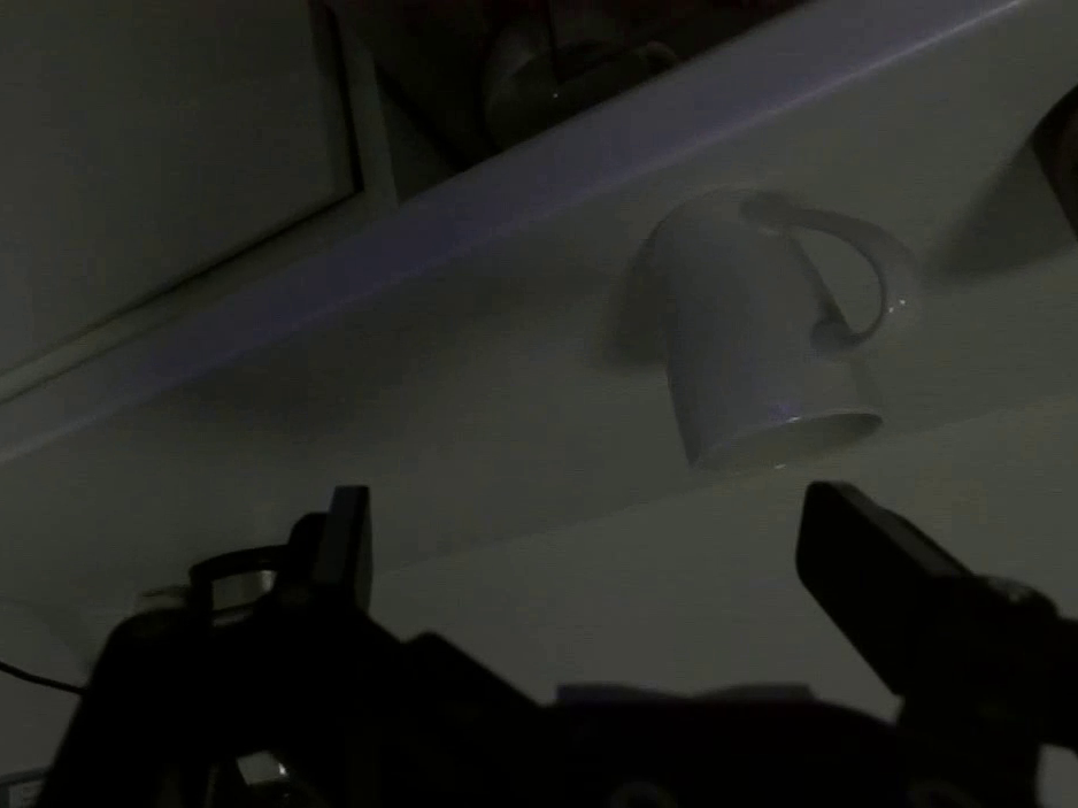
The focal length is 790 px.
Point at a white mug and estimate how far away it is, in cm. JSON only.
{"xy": [776, 404], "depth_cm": 26.9}
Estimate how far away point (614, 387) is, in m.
0.488
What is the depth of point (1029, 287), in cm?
43.9
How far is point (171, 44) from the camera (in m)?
0.488
